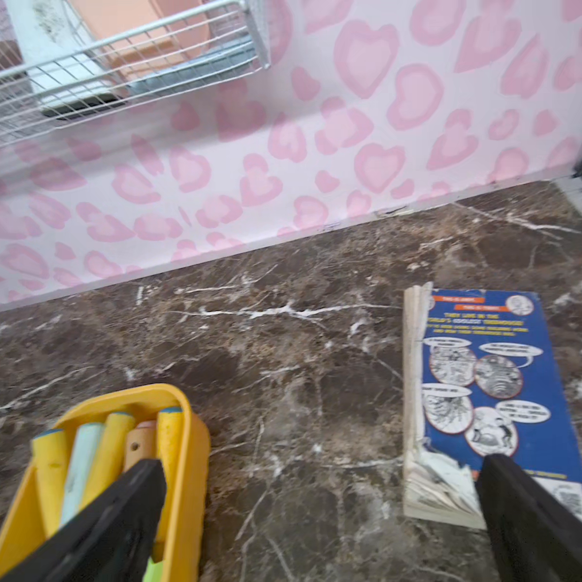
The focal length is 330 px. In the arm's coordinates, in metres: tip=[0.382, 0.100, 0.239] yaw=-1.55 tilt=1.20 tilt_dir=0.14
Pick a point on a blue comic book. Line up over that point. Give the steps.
Blue comic book: pixel (493, 392)
Going straight down, the gripper lands at: (394, 556)
Gap right in the picture ≈ 0.102 m
Gap up in the picture ≈ 0.102 m
Picture right, in the arm's axes = (cos(yaw), sin(yaw)) = (cos(-1.55), sin(-1.55)) = (0.021, -1.000)
Picture up, in the arm's axes = (-sin(yaw), cos(yaw)) = (1.000, 0.021)
Move = gap right · picture right + gap up · picture up = 0.102 · (0.021, -1.000) + 0.102 · (1.000, 0.021) = (0.104, -0.100) m
Goal = tip + move = (0.382, 0.100) + (0.104, -0.100) = (0.486, 0.000) m
Distance to move = √(0.104² + (-0.100)²) = 0.144 m
Already lined up (within 0.02 m)? 0.144 ≥ 0.02, so no
